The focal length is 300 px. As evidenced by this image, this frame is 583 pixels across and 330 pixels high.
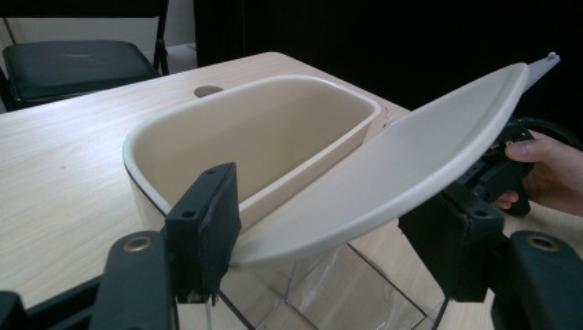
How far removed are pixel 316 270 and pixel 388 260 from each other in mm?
71

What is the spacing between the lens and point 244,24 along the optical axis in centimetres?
116.7

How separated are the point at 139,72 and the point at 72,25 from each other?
0.627 m

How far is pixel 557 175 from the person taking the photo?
0.946ft

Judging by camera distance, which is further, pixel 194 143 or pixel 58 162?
pixel 58 162

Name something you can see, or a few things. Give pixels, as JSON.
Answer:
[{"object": "raised cream lid", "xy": [404, 161]}]

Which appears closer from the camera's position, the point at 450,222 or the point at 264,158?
the point at 450,222

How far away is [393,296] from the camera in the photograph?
24.9cm

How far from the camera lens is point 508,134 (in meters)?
0.278

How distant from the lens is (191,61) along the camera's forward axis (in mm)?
1709

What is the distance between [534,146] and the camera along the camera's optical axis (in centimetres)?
26.8

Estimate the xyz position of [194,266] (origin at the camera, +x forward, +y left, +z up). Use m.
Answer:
(0.070, 0.023, -0.024)

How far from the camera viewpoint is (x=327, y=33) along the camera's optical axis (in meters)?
0.946

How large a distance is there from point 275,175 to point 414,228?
164mm

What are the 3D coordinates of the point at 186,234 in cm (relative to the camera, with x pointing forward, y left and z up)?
(6.8, 2.4, -1.6)

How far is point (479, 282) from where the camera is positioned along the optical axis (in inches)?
2.87

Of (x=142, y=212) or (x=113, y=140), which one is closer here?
(x=142, y=212)

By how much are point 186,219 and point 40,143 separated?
1.157 feet
